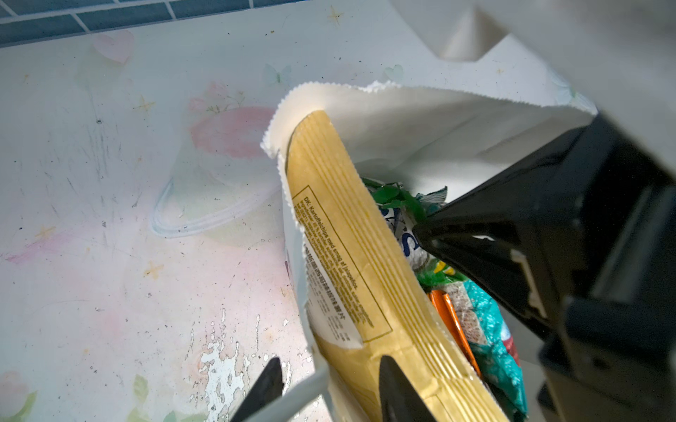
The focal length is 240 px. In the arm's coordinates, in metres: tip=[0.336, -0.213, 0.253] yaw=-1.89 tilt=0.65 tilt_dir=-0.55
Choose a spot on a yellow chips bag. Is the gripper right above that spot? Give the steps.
Yellow chips bag: pixel (351, 256)
Going straight down, the gripper lands at: (326, 368)
Error right in the picture ≈ 0.012 m
Error up in the picture ≈ 0.042 m
Picture right, in the arm's axes = (cos(yaw), sin(yaw)) = (cos(-1.89), sin(-1.89)) = (-0.314, -0.949)
Picture up, in the arm's axes = (-sin(yaw), cos(yaw)) = (0.949, -0.314)
Move = error right × picture right + error up × picture up = 0.012 × (-0.314, -0.949) + 0.042 × (0.949, -0.314) = (0.036, -0.025) m
Target = tip + move = (0.336, -0.213) + (0.036, -0.025) = (0.372, -0.238) m
Distance to move = √(0.036² + (-0.025)²) = 0.044 m
Lined up (within 0.02 m)? 0.044 ≥ 0.02, so no
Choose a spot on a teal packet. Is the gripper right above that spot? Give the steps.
Teal packet: pixel (490, 329)
Going straight down, the gripper lands at: (326, 368)
Error right in the picture ≈ 0.111 m
Error up in the picture ≈ 0.002 m
Picture right, in the arm's axes = (cos(yaw), sin(yaw)) = (cos(-1.89), sin(-1.89)) = (-0.314, -0.949)
Picture up, in the arm's axes = (-sin(yaw), cos(yaw)) = (0.949, -0.314)
Move = error right × picture right + error up × picture up = 0.111 × (-0.314, -0.949) + 0.002 × (0.949, -0.314) = (-0.033, -0.106) m
Target = tip + move = (0.336, -0.213) + (-0.033, -0.106) = (0.303, -0.319) m
Distance to move = √((-0.033)² + (-0.106)²) = 0.111 m
Lined up (within 0.02 m)? 0.111 ≥ 0.02, so no
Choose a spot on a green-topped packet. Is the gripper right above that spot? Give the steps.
Green-topped packet: pixel (395, 197)
Going straight down, the gripper lands at: (326, 368)
Error right in the picture ≈ 0.061 m
Error up in the picture ≈ 0.084 m
Picture right, in the arm's axes = (cos(yaw), sin(yaw)) = (cos(-1.89), sin(-1.89)) = (-0.314, -0.949)
Picture up, in the arm's axes = (-sin(yaw), cos(yaw)) = (0.949, -0.314)
Move = error right × picture right + error up × picture up = 0.061 × (-0.314, -0.949) + 0.084 × (0.949, -0.314) = (0.061, -0.084) m
Target = tip + move = (0.336, -0.213) + (0.061, -0.084) = (0.397, -0.297) m
Distance to move = √(0.061² + (-0.084)²) = 0.104 m
Lined up (within 0.02 m)? 0.104 ≥ 0.02, so no
